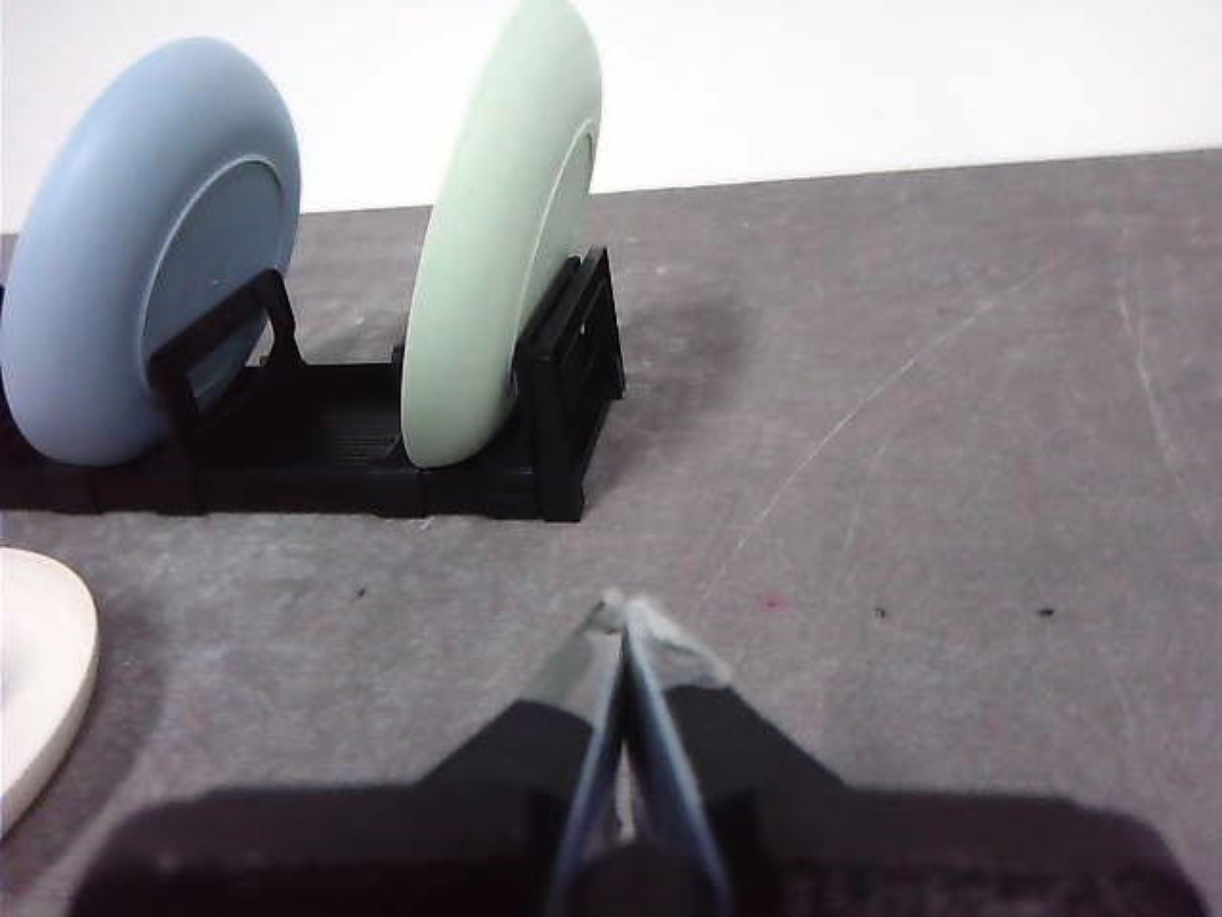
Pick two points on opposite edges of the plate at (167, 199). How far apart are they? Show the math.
Actual size: about 18.0 cm
Edges: (18, 423), (267, 77)
Apparent size = sqrt((267 - 18)^2 + (423 - 77)^2) = 426 px
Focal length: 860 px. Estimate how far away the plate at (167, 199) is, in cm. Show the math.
Depth = focal length * actual size / apparent size = 860 * 18.0 / 426 = 36.3 cm
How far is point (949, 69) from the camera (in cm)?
67.2
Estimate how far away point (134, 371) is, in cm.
35.6
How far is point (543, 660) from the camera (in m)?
0.299
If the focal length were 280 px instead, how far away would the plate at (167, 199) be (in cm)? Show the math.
Depth = focal length * actual size / apparent size = 280 * 18.0 / 426 = 11.8 cm
